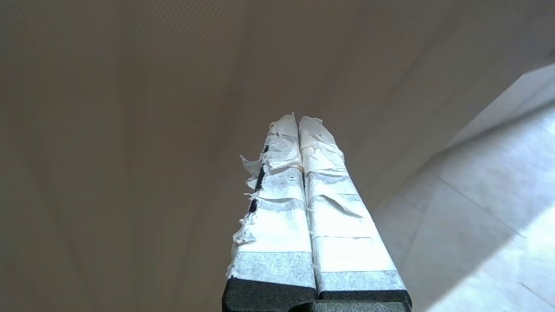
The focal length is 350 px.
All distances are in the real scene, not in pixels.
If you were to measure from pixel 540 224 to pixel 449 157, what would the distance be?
0.389 m

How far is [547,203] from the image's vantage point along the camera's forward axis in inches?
53.23

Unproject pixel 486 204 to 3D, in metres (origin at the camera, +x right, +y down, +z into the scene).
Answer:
(0.740, 0.170, 1.249)

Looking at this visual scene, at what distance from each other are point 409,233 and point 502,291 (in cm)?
31.6

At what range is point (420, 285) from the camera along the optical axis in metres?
0.953

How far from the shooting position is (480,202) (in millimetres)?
1245

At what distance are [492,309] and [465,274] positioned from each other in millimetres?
107

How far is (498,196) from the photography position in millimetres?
1303

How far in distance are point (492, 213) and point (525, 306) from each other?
31.7cm

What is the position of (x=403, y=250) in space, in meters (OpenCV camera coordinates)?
(0.358, 0.270, 1.004)

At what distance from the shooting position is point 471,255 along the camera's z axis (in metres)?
1.079

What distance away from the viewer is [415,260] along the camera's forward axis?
39.29 inches

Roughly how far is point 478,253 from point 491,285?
99mm

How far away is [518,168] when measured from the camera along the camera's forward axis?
142.2 centimetres

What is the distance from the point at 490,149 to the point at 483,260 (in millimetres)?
567

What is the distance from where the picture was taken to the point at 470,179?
1.307 meters

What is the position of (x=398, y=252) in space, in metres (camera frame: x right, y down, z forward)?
(0.341, 0.271, 0.998)

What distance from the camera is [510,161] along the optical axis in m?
1.428
